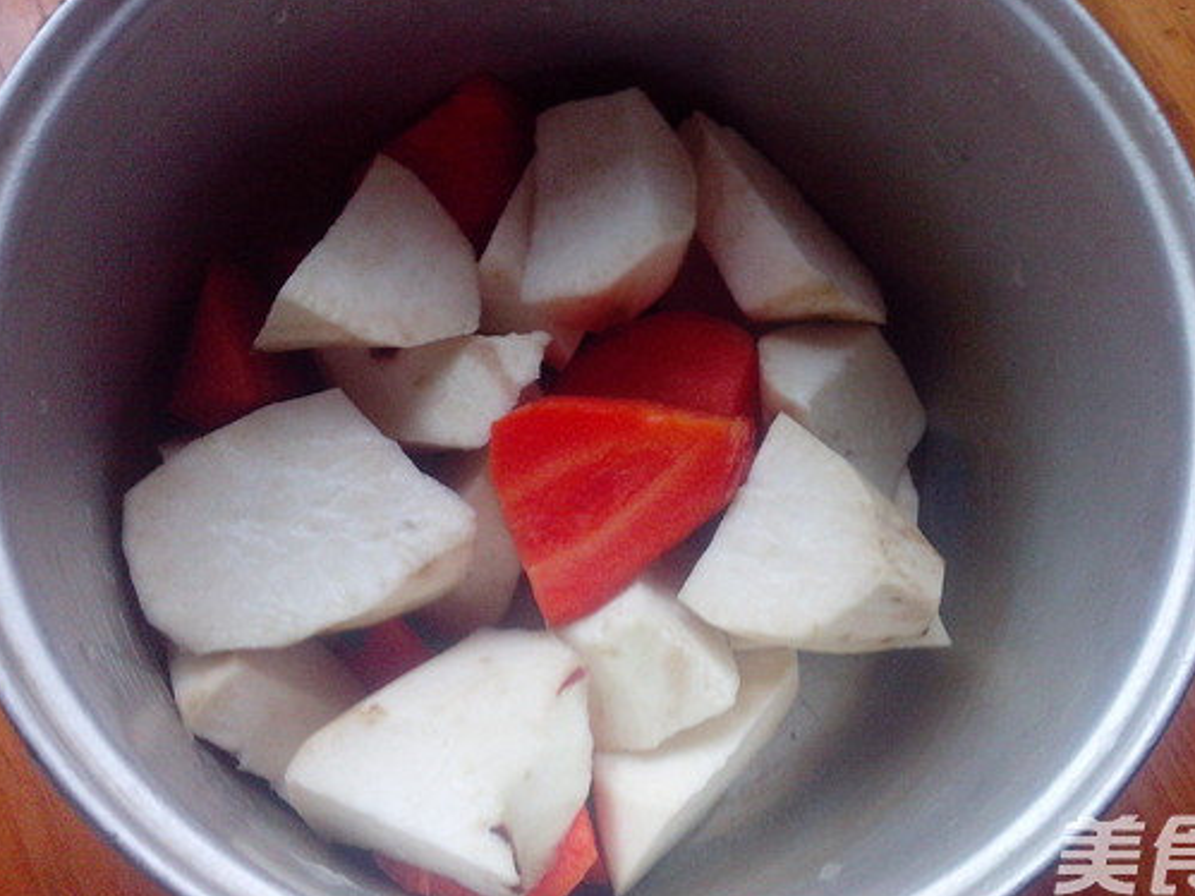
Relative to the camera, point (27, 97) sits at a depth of nine inches.
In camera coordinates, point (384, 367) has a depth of eleven inches.
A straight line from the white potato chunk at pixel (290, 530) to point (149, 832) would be two inches long.
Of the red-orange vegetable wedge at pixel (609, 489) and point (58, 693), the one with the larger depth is the red-orange vegetable wedge at pixel (609, 489).
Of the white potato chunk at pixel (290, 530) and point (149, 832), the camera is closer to point (149, 832).
